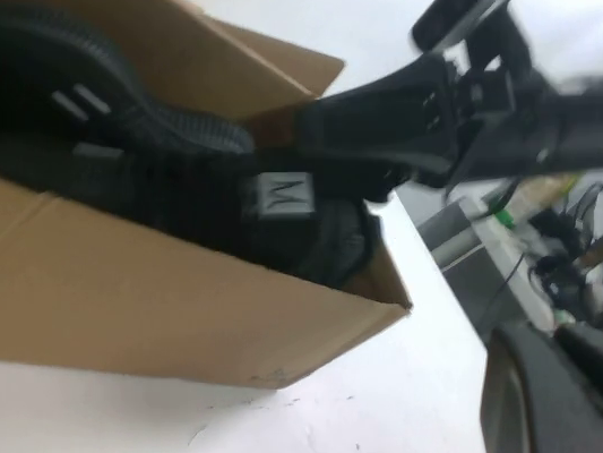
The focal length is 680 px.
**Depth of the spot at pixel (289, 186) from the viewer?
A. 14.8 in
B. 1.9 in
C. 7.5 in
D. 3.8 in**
A

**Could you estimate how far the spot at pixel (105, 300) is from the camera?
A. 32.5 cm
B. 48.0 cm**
A

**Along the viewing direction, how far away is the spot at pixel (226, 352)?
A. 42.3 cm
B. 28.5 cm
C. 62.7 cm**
A

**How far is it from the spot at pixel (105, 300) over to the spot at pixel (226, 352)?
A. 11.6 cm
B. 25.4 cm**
A

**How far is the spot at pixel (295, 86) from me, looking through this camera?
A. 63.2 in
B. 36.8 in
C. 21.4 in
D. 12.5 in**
C

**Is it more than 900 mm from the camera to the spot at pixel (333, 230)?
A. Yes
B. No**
B

